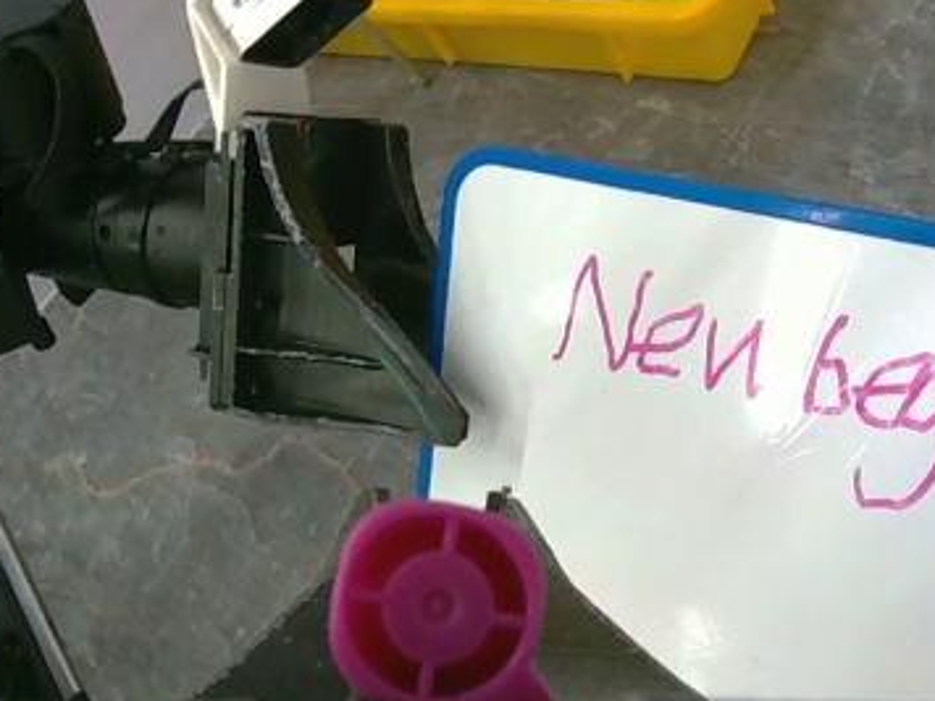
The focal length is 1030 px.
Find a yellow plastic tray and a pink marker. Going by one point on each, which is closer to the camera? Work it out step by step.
Yellow plastic tray: pixel (694, 38), depth ≈ 47.1 cm
Pink marker: pixel (439, 602), depth ≈ 8.0 cm
Comparison: 8.0 < 47.1
Answer: pink marker
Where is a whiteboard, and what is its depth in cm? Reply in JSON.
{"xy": [852, 458], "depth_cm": 27.7}
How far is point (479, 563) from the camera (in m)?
0.08
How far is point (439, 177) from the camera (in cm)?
57.5
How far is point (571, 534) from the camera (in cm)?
34.8
